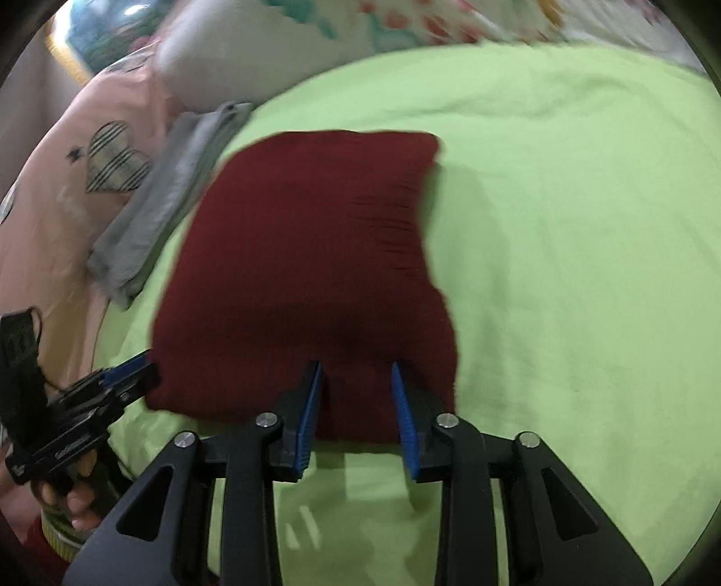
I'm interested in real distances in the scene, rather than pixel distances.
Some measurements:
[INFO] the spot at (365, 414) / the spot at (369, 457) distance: 3.2 centimetres.
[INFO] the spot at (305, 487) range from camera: 12.9 centimetres.
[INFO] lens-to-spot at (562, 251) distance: 13.2 centimetres.
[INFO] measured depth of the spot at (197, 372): 14.1 centimetres.
